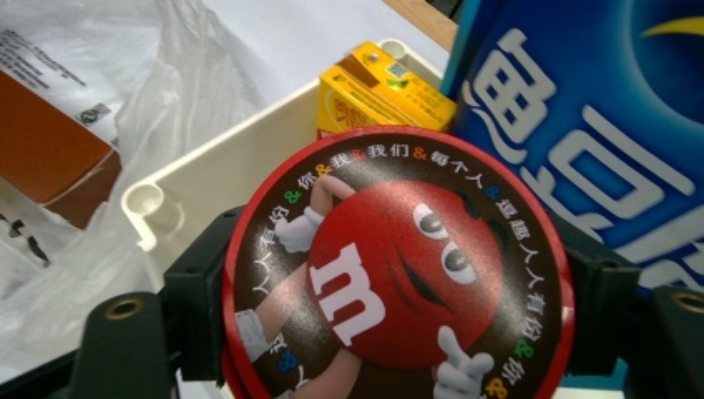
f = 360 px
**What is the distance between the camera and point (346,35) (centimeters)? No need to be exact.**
36

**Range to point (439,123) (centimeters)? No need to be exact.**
17

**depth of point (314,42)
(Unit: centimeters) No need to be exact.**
35

